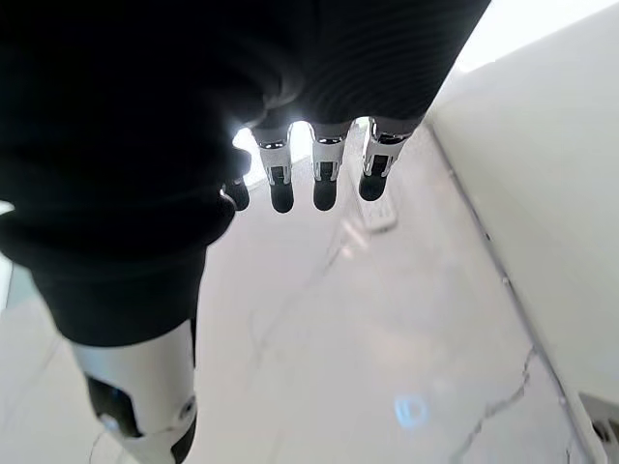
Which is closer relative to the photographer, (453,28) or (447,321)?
(453,28)

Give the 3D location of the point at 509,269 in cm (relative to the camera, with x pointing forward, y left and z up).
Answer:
(57.4, -40.3, -4.1)

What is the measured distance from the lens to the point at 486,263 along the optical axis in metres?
0.611

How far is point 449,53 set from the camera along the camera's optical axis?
82mm

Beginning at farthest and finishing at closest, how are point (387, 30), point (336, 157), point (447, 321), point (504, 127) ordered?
1. point (447, 321)
2. point (504, 127)
3. point (336, 157)
4. point (387, 30)

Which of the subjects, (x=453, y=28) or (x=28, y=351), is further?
(x=28, y=351)

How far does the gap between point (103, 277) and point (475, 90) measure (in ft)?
1.878

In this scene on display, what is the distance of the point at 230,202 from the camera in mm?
79

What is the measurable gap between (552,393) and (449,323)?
0.618 ft

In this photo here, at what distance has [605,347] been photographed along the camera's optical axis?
12.47 inches

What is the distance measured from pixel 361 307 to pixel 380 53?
2.143 feet

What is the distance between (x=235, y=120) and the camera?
0.230 feet

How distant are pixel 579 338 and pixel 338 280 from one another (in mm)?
432

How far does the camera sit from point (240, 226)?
2.882 ft

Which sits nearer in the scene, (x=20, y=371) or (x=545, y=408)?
(x=545, y=408)

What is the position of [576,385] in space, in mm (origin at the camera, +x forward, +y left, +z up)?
(421, -393, -192)

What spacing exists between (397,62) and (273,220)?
0.755m

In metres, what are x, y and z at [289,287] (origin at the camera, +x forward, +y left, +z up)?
(0.770, 0.014, -0.102)

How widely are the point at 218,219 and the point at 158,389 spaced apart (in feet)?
0.136

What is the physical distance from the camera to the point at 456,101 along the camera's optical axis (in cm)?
56.9

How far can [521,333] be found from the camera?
0.559 meters

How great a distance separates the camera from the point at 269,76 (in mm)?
72

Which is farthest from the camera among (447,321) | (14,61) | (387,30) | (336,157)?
(447,321)
